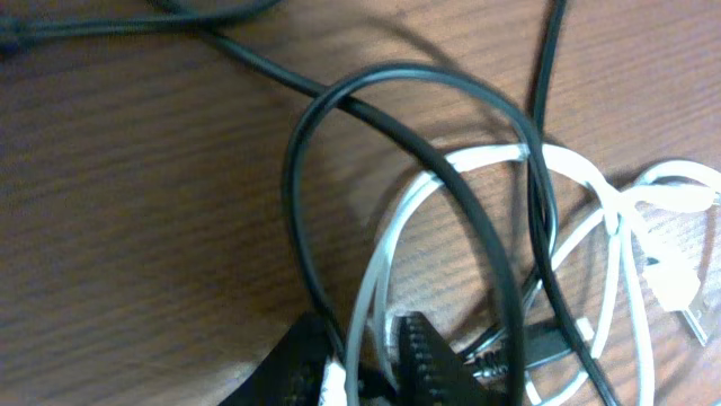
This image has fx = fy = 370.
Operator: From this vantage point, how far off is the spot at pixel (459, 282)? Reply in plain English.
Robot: That's 4.5 inches.
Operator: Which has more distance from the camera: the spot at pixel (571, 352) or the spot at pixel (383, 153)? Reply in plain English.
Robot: The spot at pixel (571, 352) is the farther one.
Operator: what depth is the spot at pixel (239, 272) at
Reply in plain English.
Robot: Maybe 3.7 inches.
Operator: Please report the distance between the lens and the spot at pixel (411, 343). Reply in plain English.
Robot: About 3.3 inches from the camera.
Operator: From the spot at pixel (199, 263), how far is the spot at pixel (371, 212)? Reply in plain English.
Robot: approx 1.8 inches
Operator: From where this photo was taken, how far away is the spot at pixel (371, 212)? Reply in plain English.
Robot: Estimated at 4.1 inches.
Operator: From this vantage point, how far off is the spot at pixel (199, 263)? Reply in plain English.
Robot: It's about 3.6 inches away.
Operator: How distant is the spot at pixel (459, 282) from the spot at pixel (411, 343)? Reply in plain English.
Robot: It comes to 1.5 inches.
